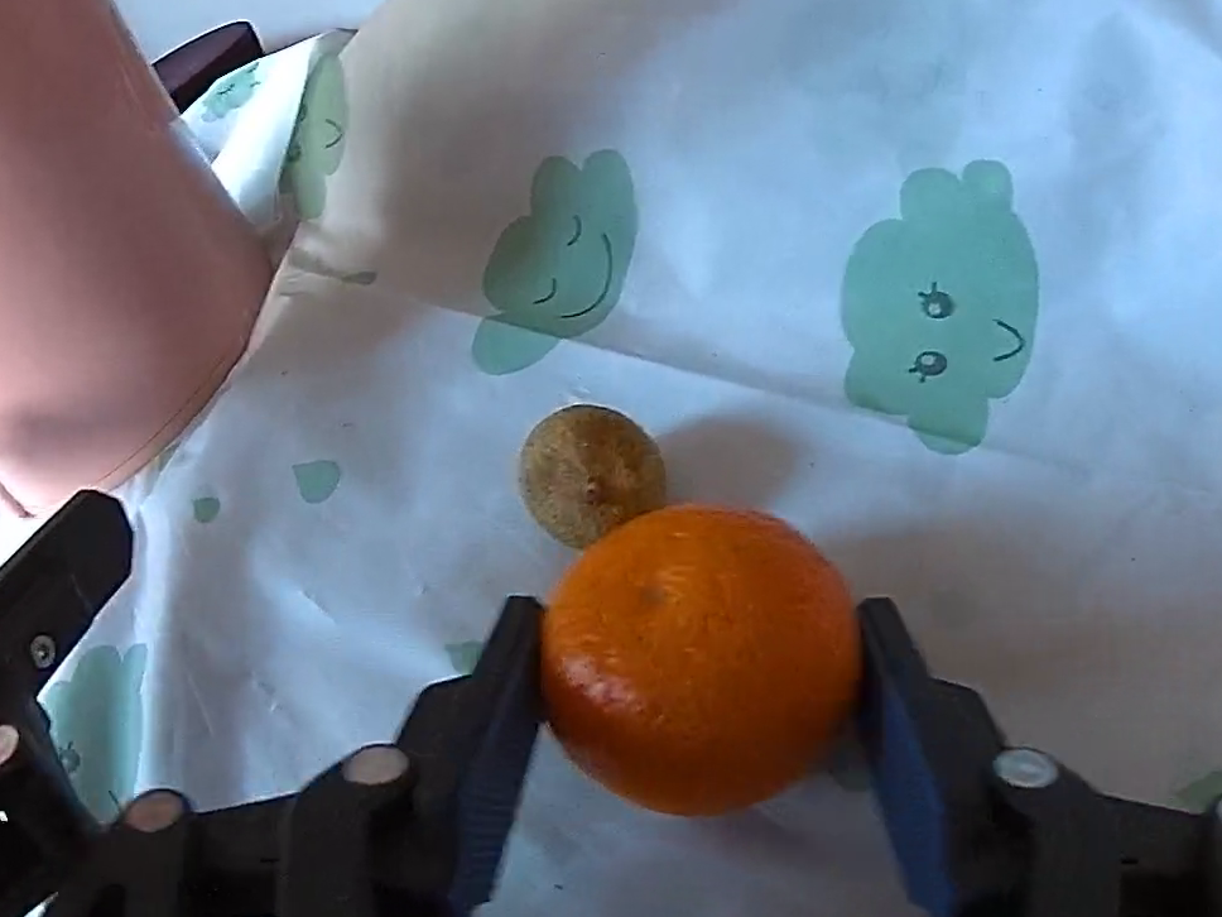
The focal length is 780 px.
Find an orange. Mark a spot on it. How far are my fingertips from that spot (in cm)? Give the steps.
Where the fingertips would meet: pixel (699, 632), depth: about 12.9 cm
Orange: pixel (698, 661), depth: about 9.4 cm
Ahead = object depth - fingertip depth = 9.4 - 12.9 = -3.5 cm
Right of the fingertips: about 0.0 cm
Down from the fingertips: about -0.6 cm
Total distance = sqrt(ahead^2 + right^2 + down^2) = sqrt((-3.5)^2 + 0.0^2 + (-0.6)^2) = 3.6 cm
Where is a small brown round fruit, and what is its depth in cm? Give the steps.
Pixel: (593, 478)
Edge pixels: (525, 505), (650, 435)
Apparent span = sqrt((650 - 525)^2 + (505 - 435)^2) = 143 px
Physical span: about 2.6 cm
Depth = focal length * physical span / apparent span = 780 * 2.6 / 143 = 14.2 cm
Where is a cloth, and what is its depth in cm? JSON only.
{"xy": [938, 155], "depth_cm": 15.8}
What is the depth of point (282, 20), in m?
1.655
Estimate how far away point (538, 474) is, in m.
0.136
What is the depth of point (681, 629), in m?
0.096
